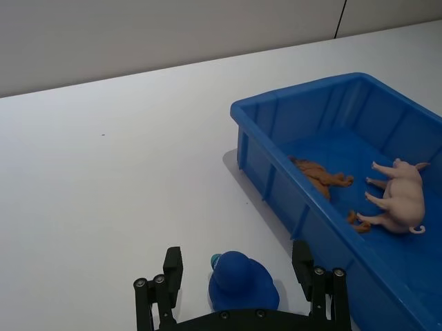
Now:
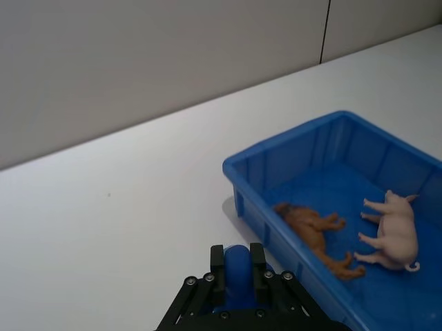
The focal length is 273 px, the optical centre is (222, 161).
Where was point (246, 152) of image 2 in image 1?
[257, 97]
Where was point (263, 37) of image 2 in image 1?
out of view
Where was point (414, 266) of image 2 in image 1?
[419, 229]
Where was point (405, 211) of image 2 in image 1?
[415, 176]
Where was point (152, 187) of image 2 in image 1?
[151, 132]
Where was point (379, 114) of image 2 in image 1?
hidden
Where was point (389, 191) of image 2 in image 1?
[397, 159]
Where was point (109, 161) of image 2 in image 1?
[106, 103]
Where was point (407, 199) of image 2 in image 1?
[416, 167]
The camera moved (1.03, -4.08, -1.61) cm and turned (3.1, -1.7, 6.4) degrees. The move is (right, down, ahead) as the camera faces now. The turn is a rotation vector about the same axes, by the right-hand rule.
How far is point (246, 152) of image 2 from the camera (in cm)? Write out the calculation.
Match in image 1: (257, 97)
Lens distortion: small
Corrected for the turn = (257, 97) rotated by (-3.1, 1.7, -6.4) degrees = (258, 108)
Disparity in y = 108 - 152 = -44 px
Pixels from centre = 108 - 161 = -53 px
Depth = (focal length · move down - pixels from centre · move ahead) / disparity = (273 · (-4.08) - (-53) · (-1.61)) / (-44) = (-1113.84 - 85.33) / (-44) = -1199.17 / (-44) = 27.3 cm
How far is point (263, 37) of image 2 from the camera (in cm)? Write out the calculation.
Match in image 1: out of view, so can't triangulate
Estimated depth ≈ 49.6 cm
